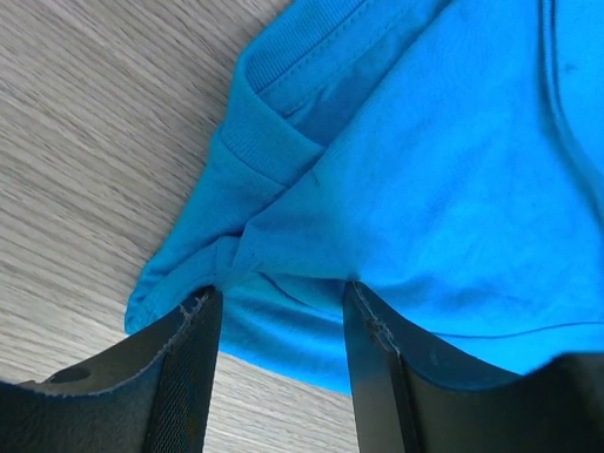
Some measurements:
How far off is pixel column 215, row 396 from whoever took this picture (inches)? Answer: 6.8 in
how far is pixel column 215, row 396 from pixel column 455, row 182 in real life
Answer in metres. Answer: 0.118 m
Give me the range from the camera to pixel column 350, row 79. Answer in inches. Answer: 5.2 in
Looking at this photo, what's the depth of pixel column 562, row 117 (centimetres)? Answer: 15.7 cm
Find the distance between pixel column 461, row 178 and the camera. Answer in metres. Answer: 0.157 m
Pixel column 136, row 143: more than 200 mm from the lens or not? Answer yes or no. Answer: No
